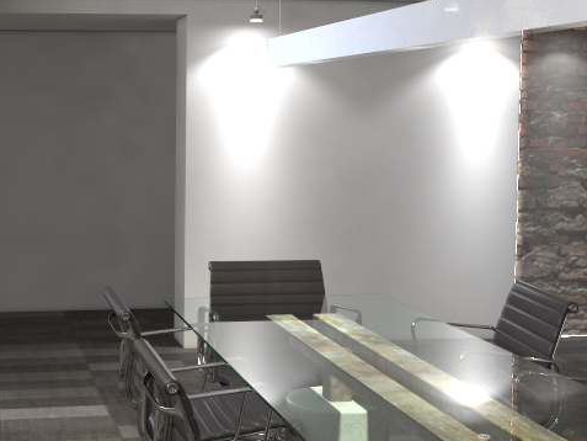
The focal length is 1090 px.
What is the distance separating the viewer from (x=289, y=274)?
4.55 m

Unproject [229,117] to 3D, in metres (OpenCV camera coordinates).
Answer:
(-0.39, -0.63, 6.64)

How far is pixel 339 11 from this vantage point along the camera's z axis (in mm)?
6774

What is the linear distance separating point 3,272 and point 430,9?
5.49 metres

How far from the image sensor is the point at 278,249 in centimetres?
681

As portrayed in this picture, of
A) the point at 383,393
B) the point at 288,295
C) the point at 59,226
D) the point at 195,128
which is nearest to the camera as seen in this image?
the point at 383,393

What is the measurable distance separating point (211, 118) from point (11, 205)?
1895 mm

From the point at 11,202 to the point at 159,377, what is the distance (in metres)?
5.37

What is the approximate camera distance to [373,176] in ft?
22.8

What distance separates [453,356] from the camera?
135 inches

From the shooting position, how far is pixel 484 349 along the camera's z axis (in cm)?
355

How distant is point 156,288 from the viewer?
8.01 m

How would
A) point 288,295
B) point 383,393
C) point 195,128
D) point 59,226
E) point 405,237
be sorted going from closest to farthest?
1. point 383,393
2. point 288,295
3. point 195,128
4. point 405,237
5. point 59,226

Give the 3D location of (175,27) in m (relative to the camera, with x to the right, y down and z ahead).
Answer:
(-0.82, -1.34, 7.53)

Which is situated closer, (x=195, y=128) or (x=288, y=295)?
(x=288, y=295)

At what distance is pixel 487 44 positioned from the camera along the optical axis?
279 inches

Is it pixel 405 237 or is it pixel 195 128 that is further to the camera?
pixel 405 237

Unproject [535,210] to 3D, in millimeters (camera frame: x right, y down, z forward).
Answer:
(1498, -70, 7005)

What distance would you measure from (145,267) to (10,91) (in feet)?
5.29

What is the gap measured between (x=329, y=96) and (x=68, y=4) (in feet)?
5.58

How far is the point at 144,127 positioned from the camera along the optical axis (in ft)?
25.8

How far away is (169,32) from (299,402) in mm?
5415

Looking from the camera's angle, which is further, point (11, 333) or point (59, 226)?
point (59, 226)
